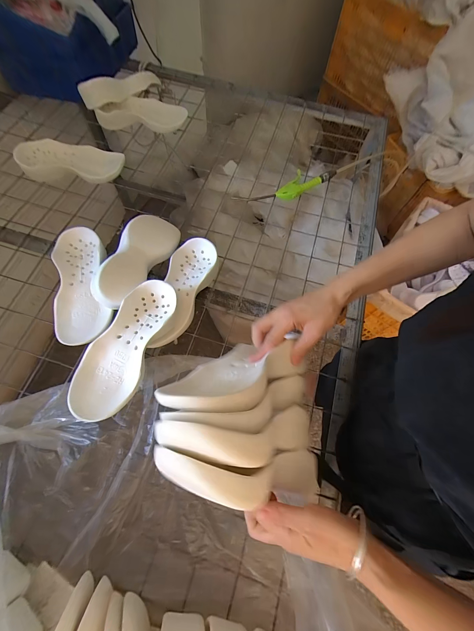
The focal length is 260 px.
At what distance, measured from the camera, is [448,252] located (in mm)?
329

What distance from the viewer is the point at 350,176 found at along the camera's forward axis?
94.8 centimetres

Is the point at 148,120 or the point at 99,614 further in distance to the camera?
the point at 148,120

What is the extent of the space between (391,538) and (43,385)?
0.616 meters

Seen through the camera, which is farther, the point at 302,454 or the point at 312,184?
the point at 312,184

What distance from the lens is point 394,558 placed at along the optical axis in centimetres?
24.5

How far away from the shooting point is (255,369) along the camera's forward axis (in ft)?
1.078

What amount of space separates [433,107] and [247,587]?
1.812 m

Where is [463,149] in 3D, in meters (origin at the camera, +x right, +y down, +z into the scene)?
(0.991, -0.727, 1.141)

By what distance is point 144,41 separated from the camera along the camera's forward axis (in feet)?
2.798

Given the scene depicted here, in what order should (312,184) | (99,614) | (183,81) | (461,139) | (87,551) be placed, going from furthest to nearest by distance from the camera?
(461,139), (183,81), (312,184), (87,551), (99,614)

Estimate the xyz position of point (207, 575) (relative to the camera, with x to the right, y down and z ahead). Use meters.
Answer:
(-0.045, 0.393, 0.393)

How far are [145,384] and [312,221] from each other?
70.3cm

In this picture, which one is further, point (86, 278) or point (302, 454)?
point (86, 278)

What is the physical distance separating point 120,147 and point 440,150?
1393 millimetres

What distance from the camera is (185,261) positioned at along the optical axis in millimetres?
564

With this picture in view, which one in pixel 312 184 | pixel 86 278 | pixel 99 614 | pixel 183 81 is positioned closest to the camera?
pixel 99 614

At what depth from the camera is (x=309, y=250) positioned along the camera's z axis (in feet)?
2.697

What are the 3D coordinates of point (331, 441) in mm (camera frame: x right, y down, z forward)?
(169, 226, 468)

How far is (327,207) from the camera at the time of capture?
85.2cm

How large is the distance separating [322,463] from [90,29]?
45.08 inches

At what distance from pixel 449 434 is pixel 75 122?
1199 mm

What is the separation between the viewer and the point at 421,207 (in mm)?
1257
